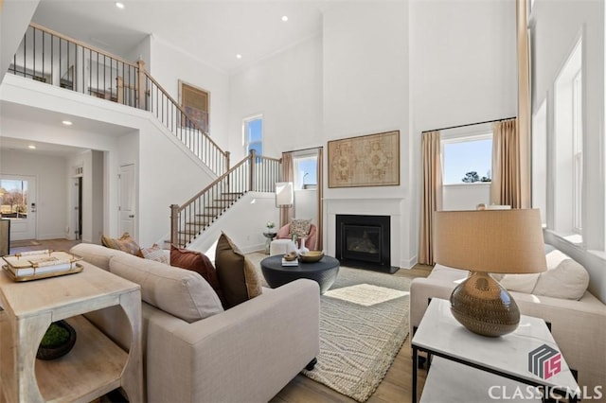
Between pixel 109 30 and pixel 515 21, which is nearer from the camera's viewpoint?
pixel 515 21

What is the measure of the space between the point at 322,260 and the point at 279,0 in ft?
17.1

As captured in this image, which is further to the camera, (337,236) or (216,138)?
(216,138)

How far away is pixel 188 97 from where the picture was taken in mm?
7297

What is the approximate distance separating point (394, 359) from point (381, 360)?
0.38 ft

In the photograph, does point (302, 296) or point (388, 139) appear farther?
point (388, 139)

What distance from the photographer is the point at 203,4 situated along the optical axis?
5.43 meters

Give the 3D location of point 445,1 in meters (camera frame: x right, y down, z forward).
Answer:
(2.51, -3.53, 4.68)

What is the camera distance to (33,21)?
5941 millimetres

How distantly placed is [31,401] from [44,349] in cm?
42

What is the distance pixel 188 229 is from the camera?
590cm

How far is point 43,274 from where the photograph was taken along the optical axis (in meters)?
1.34

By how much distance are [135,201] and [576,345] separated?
21.1 feet

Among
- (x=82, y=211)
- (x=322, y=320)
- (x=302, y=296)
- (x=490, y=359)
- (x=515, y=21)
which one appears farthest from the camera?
(x=82, y=211)

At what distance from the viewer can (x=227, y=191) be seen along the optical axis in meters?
6.71

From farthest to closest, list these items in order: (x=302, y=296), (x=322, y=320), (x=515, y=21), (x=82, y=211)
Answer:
(x=82, y=211) > (x=515, y=21) > (x=322, y=320) > (x=302, y=296)

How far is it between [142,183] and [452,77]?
6.23m

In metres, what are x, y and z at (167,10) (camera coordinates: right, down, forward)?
(-2.89, -4.06, 5.64)

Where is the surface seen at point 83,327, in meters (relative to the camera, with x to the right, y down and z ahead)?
(-1.37, 0.79, 1.65)

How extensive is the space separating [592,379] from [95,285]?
8.34ft

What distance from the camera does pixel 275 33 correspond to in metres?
6.40

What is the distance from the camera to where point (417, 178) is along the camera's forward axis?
495cm

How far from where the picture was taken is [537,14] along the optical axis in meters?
3.49
